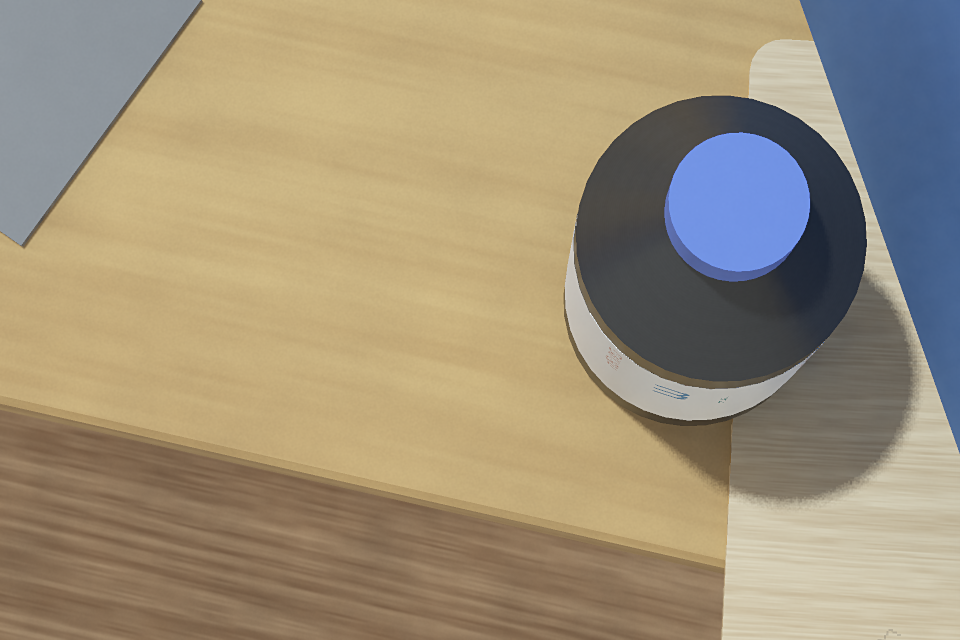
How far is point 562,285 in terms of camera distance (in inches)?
26.40

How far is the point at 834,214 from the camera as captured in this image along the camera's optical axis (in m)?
0.562

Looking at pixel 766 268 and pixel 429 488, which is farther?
pixel 429 488

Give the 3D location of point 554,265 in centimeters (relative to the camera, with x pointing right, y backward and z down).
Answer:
(2.0, -67.1, -1.5)

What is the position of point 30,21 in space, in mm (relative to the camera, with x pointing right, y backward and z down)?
(-122, -679, -81)

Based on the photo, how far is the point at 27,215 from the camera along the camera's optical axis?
67.1 cm

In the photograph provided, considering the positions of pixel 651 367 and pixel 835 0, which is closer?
pixel 651 367

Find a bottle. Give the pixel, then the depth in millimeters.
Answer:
[711,258], 531 millimeters

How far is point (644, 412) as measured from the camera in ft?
2.141

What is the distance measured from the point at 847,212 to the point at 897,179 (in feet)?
0.224

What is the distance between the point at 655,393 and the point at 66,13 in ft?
0.646

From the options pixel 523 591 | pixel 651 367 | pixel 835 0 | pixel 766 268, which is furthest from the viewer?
pixel 523 591

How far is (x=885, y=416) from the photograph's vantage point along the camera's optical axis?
663 mm

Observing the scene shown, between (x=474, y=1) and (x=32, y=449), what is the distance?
93.1 centimetres

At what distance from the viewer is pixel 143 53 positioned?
2.223 ft

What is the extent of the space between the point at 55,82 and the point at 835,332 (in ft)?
0.720

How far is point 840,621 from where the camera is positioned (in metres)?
0.655

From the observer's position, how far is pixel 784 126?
57.0 centimetres
